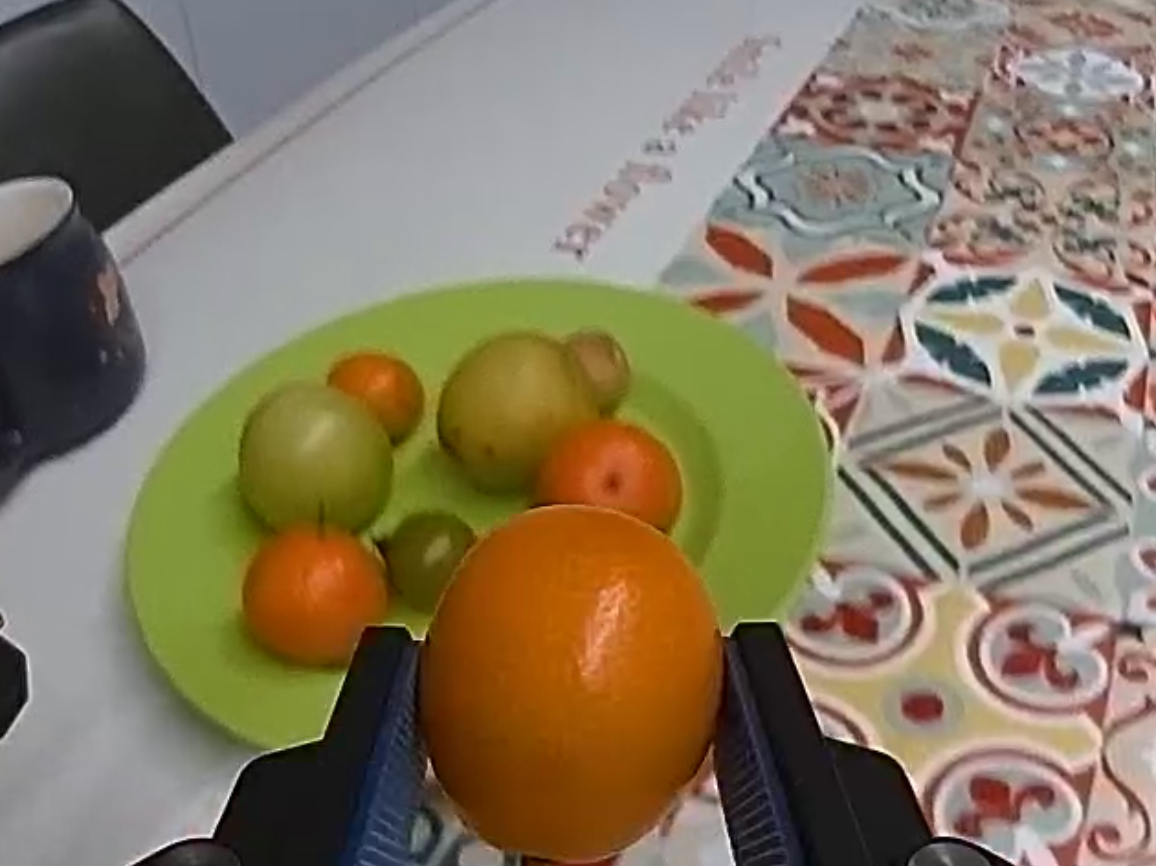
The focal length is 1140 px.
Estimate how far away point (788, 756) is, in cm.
9.4
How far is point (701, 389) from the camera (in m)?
0.377
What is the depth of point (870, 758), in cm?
9.5
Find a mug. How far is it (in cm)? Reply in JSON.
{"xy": [26, 327], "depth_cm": 37.9}
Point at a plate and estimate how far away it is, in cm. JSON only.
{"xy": [711, 393], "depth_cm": 37.4}
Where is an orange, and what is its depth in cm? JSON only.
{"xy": [567, 659], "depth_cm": 10.2}
